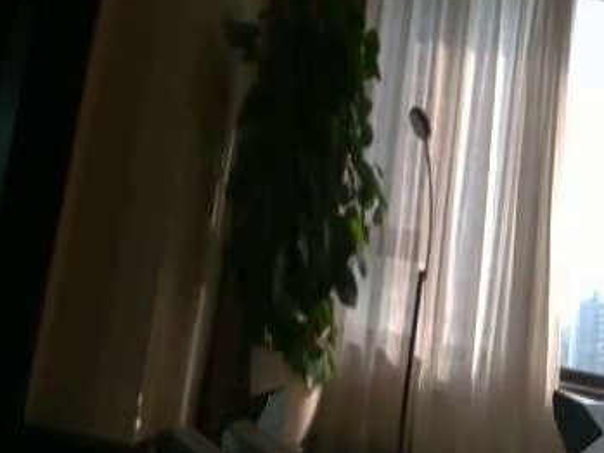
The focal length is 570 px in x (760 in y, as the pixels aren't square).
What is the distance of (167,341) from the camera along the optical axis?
238.4 centimetres

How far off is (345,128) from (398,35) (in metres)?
1.004

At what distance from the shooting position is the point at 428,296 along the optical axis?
9.691 feet

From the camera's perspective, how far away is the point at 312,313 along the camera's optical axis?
90.47 inches

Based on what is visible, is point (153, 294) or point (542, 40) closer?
point (153, 294)

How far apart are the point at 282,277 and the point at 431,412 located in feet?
3.615

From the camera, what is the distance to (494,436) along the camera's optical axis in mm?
2750

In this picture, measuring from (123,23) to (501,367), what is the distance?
2134 mm

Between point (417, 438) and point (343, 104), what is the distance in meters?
1.363

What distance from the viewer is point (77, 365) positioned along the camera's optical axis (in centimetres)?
226.9

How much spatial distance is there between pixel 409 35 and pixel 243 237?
1.391 meters

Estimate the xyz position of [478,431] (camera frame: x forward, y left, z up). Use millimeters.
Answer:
(2774, -902, -792)

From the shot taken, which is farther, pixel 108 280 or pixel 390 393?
pixel 390 393

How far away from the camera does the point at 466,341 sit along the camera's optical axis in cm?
286.9

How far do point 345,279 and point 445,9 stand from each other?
150.9 cm

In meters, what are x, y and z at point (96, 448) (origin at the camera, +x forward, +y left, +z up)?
(2.208, 0.745, -0.614)

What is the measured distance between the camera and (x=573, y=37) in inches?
117.13

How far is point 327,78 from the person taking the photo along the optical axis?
2410 millimetres

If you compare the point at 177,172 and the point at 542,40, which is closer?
the point at 177,172

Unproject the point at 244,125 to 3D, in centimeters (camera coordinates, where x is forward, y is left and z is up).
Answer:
(255.2, 24.5, 33.7)

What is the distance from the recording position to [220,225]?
2776 millimetres
